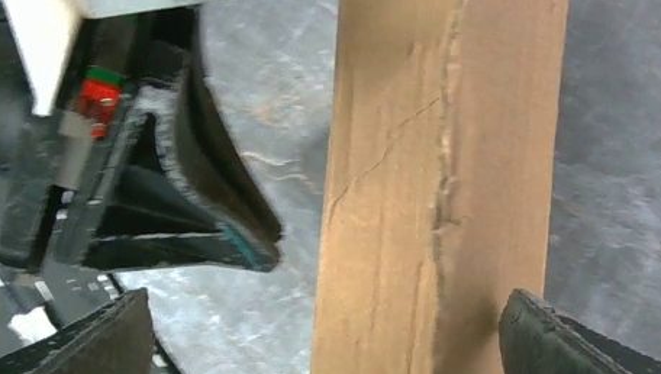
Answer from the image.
Prompt: If I'm looking through this camera, how far away is the spot at pixel (471, 267)? In inches, please. Leave out the unit.
Response: 6.2

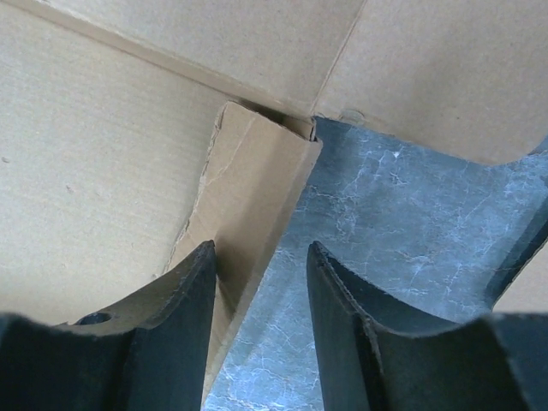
Prompt: If I'm looking through this camera, how far away is the spot at pixel (366, 108)? In inches, please. Leave out the unit.
Response: 4.4

